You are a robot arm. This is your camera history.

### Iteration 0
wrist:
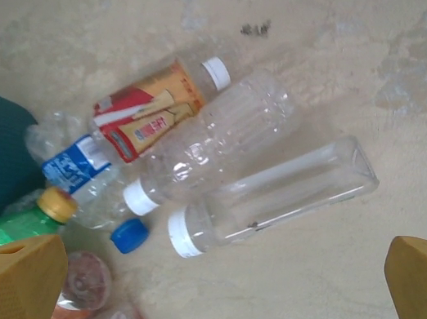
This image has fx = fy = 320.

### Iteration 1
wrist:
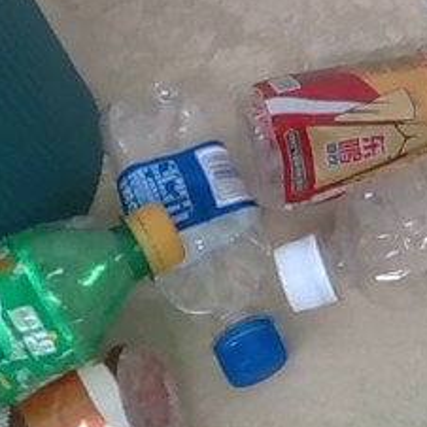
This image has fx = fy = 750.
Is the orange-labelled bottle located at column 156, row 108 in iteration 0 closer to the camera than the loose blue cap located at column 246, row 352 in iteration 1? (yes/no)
yes
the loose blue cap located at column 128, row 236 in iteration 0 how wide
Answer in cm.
3.1 cm
